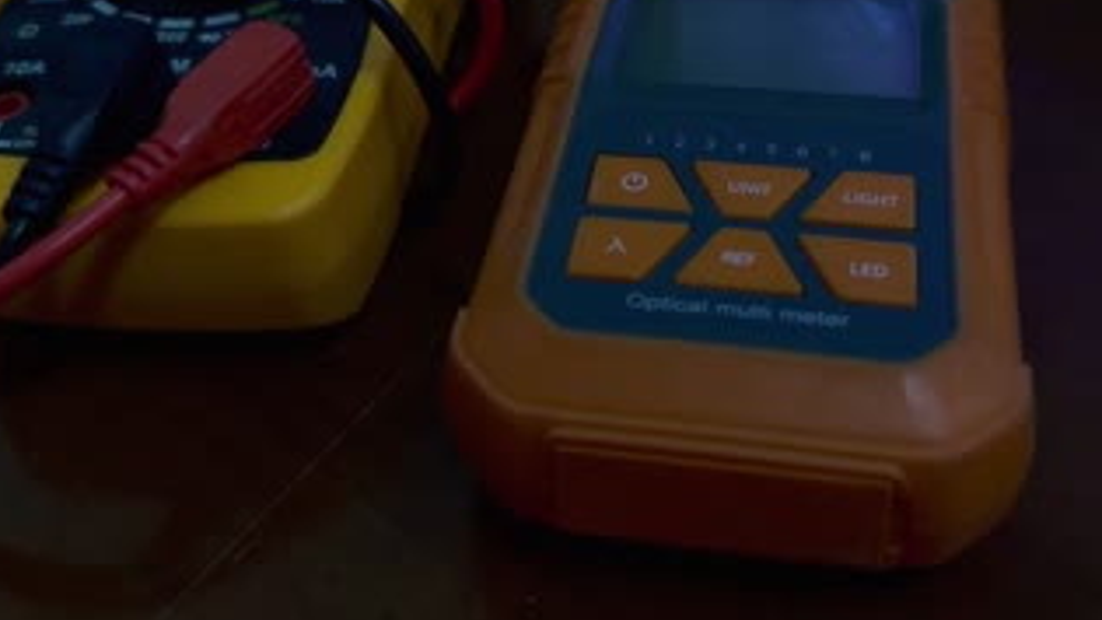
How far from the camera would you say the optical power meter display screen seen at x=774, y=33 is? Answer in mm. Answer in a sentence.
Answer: The photo places the optical power meter display screen seen at x=774, y=33 at a depth of 365 millimeters.
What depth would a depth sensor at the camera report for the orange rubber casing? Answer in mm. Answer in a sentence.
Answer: Looking through the camera, the orange rubber casing is about 304 millimeters away.
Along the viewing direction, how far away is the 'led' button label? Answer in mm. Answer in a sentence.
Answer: The z-distance from the camera to the 'led' button label is 321 millimeters.
